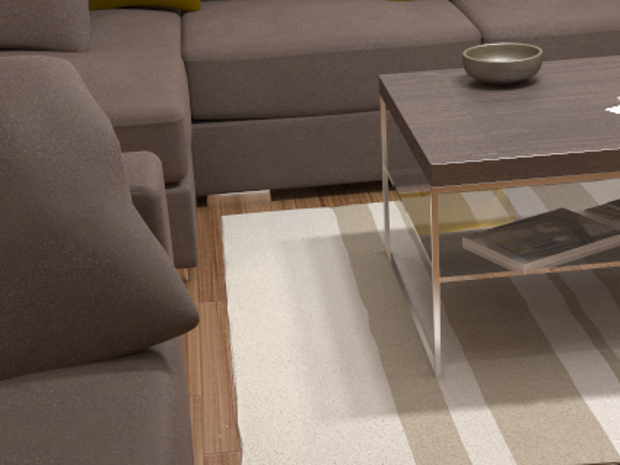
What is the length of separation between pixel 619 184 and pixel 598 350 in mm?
588

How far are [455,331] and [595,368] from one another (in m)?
0.40

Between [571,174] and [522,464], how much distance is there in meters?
0.70

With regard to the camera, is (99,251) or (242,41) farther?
(242,41)

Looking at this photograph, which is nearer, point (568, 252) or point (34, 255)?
point (34, 255)

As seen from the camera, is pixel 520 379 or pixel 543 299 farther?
pixel 543 299

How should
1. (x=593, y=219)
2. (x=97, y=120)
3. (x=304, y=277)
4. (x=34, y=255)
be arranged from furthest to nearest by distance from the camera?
(x=304, y=277), (x=593, y=219), (x=97, y=120), (x=34, y=255)

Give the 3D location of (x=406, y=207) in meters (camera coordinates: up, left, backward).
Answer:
(0.07, -0.26, -3.57)

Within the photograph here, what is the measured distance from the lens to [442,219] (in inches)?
136

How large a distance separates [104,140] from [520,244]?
131cm

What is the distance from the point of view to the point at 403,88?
362 cm

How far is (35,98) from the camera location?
2.25 m

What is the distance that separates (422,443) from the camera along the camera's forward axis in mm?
2888

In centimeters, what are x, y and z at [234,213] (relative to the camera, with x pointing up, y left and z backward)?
(6, 26, -440)

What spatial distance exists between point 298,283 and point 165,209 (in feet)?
4.44

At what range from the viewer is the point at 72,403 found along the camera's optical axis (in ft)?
6.51

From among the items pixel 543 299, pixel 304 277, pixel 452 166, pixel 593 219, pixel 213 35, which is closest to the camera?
pixel 452 166

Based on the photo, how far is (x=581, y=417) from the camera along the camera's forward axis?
2960 millimetres

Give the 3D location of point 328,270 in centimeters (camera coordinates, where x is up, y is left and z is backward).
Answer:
(-11, -6, -386)

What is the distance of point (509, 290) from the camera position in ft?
12.0

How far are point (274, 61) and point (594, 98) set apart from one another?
1236 millimetres

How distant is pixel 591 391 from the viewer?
3071 millimetres

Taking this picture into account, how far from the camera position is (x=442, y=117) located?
131 inches
